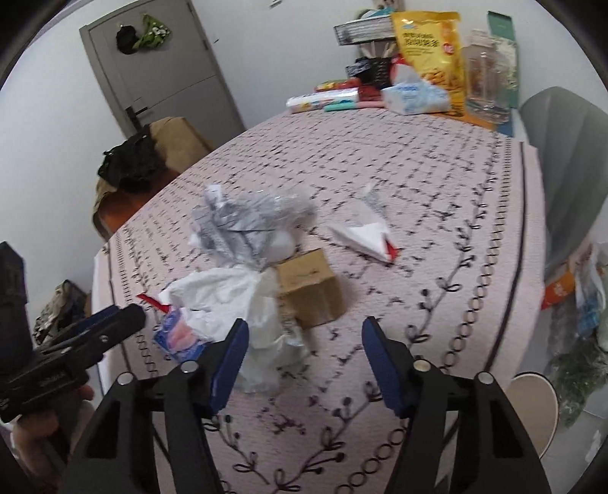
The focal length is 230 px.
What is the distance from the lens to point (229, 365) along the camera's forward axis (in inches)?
3.33

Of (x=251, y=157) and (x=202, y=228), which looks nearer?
(x=202, y=228)

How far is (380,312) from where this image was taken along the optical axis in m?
0.157

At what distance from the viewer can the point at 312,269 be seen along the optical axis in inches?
5.46

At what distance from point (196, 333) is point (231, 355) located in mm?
74

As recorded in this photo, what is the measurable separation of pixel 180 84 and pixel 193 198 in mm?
1612

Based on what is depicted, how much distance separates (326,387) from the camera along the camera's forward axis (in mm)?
134

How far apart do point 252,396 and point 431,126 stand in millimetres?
480

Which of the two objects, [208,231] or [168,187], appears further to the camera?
[168,187]

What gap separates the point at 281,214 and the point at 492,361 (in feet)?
0.669

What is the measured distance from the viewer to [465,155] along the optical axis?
0.254 m

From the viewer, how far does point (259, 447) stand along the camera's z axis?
11.4cm

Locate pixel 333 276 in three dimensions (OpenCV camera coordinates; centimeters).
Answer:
(1.6, 0.9, 13.3)

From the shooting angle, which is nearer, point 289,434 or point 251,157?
point 289,434

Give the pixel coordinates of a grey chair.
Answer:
[570,160]

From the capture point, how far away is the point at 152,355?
0.595 feet

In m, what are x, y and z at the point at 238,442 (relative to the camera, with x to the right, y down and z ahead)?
(-0.045, 0.123, 0.119)

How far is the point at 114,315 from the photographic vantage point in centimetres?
11.2
